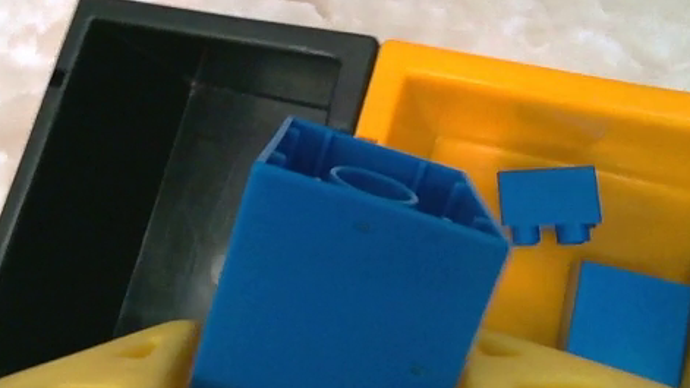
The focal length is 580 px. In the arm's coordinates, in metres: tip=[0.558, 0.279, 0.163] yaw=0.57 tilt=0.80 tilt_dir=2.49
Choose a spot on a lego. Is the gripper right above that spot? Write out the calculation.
Lego: pixel (368, 251)
Where the gripper would land: (316, 349)
Error right in the picture ≈ 0.016 m
Error up in the picture ≈ 0.012 m
Picture right, in the arm's axes = (cos(yaw), sin(yaw)) = (cos(0.57), sin(0.57)) = (0.842, 0.540)
Picture up, in the arm's axes = (-sin(yaw), cos(yaw)) = (-0.540, 0.842)
Move = error right · picture right + error up · picture up = 0.016 · (0.842, 0.540) + 0.012 · (-0.540, 0.842) = (0.007, 0.019) m
New position = tip + move = (0.558, 0.279) + (0.007, 0.019) = (0.565, 0.298) m
Distance to move = √(0.007² + 0.019²) = 0.02025 m
Lined up (within 0.02 m)? 0.02025 ≥ 0.02, so no
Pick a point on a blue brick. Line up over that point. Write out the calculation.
Blue brick: pixel (629, 316)
Where the gripper would land: (316, 349)
Error right in the picture ≈ 0.064 m
Error up in the picture ≈ 0.002 m
Picture right, in the arm's axes = (cos(yaw), sin(yaw)) = (cos(0.57), sin(0.57)) = (0.842, 0.540)
Picture up, in the arm's axes = (-sin(yaw), cos(yaw)) = (-0.540, 0.842)
Move = error right · picture right + error up · picture up = 0.064 · (0.842, 0.540) + 0.002 · (-0.540, 0.842) = (0.053, 0.036) m
New position = tip + move = (0.558, 0.279) + (0.053, 0.036) = (0.611, 0.315) m
Distance to move = √(0.053² + 0.036²) = 0.064 m
Already lined up (within 0.02 m)? 0.064 ≥ 0.02, so no
